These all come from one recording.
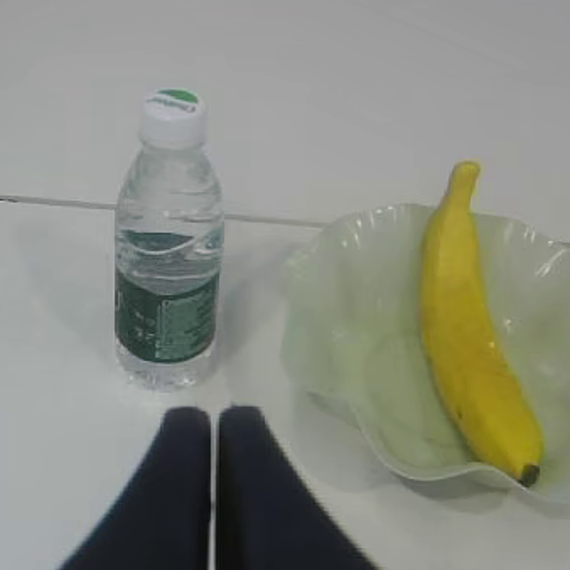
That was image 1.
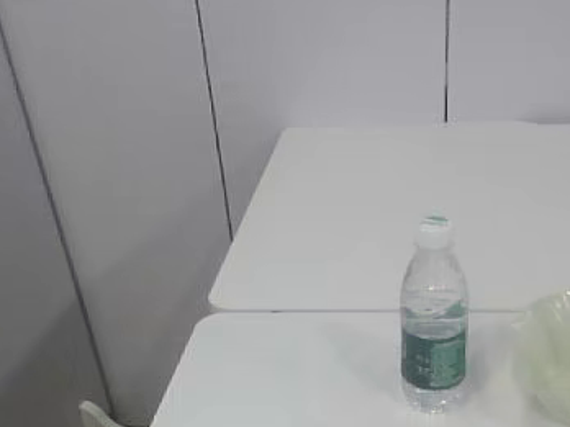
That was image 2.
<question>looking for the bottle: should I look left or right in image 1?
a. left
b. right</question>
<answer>a.</answer>
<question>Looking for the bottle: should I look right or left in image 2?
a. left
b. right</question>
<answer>b.</answer>
